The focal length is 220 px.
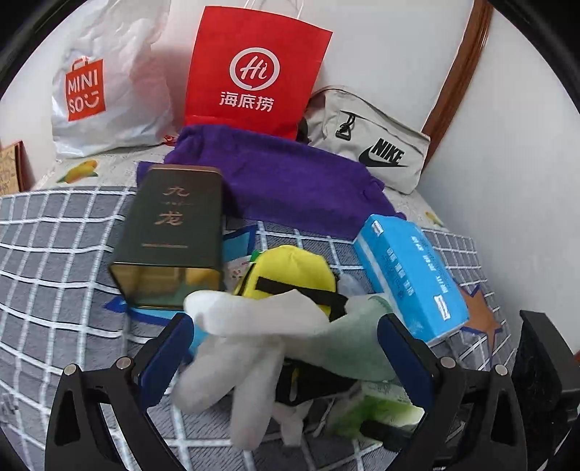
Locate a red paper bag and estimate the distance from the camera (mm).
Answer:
(253,73), 286 mm

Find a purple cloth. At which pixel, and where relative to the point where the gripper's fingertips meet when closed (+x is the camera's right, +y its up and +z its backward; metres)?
(290, 181), offset (0.007, 0.144, -0.207)

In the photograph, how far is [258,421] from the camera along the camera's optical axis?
86 millimetres

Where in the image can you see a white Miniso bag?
[97, 83]

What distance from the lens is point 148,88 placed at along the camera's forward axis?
0.734ft

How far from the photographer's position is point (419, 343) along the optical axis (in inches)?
2.95

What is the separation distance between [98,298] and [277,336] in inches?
5.96

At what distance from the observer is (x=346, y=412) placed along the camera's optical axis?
0.400 ft

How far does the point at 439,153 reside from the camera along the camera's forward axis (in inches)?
22.52

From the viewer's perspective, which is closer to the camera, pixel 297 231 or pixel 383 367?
pixel 383 367

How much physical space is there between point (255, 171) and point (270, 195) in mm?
115

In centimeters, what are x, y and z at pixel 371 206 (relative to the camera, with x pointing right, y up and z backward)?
(14.7, 7.7, -35.7)

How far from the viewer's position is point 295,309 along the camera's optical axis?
0.125 meters

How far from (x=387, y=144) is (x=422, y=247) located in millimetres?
301

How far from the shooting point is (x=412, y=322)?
180mm

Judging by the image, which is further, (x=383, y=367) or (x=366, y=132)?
(x=366, y=132)

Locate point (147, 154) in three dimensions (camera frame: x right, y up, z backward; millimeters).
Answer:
(-228, 160, -290)

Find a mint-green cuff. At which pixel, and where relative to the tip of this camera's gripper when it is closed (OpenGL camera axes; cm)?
(357, 337), offset (3.9, -1.1, 2.1)

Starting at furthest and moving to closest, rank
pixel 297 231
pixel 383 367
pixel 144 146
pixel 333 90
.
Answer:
pixel 333 90, pixel 144 146, pixel 297 231, pixel 383 367

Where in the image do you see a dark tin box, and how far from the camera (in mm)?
(170,236), 131 mm

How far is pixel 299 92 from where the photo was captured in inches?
12.93

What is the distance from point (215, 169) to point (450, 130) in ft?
2.513

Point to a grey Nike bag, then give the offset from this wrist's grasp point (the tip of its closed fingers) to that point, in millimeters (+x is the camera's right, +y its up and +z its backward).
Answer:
[369, 145], offset (175, 256, -273)
